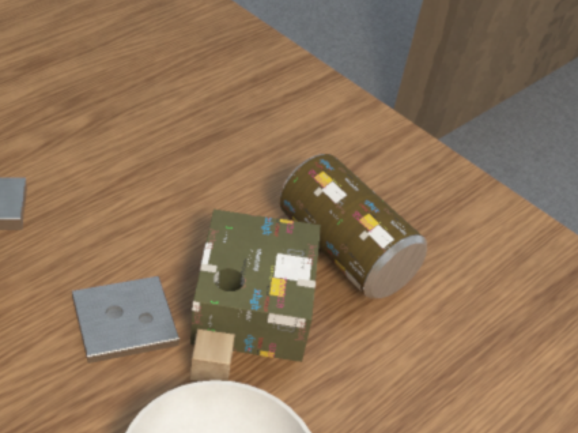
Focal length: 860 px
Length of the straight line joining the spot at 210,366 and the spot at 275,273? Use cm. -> 8.8 cm
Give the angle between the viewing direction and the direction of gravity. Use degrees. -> 47°
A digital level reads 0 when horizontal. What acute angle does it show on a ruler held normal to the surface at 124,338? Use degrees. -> 90°
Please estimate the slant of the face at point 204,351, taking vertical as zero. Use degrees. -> 89°
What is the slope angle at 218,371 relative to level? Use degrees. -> 90°
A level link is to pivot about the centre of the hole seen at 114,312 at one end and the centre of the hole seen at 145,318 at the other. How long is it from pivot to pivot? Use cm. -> 2.5 cm
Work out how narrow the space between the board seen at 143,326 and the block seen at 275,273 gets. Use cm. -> 0.9 cm
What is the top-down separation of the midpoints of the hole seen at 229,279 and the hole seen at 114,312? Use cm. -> 8.6 cm
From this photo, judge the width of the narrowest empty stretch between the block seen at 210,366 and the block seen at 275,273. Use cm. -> 0.5 cm
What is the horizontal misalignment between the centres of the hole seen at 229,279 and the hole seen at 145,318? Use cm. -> 6.2 cm
